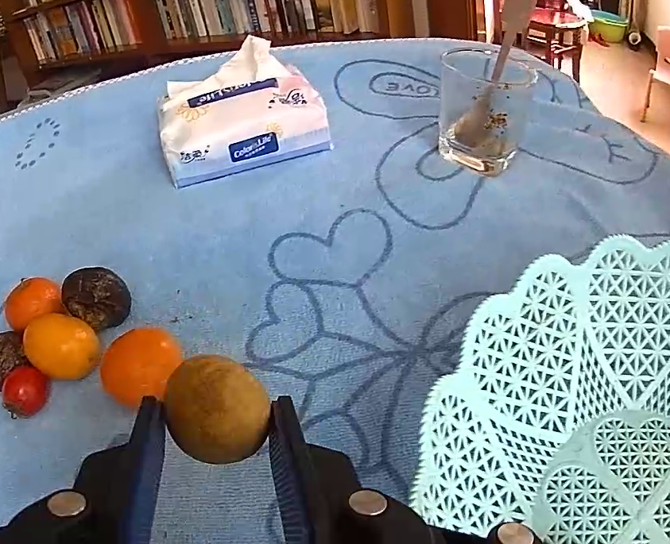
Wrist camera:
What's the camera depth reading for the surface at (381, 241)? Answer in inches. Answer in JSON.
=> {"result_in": 11.5}
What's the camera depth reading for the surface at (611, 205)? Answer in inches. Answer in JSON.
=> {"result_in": 11.8}
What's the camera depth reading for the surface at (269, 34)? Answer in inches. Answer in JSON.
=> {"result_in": 51.0}
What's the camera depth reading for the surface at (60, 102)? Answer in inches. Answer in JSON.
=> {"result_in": 18.1}
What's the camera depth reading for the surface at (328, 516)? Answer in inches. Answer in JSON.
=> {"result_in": 3.0}
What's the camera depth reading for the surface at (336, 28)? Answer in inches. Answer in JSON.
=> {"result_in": 47.5}
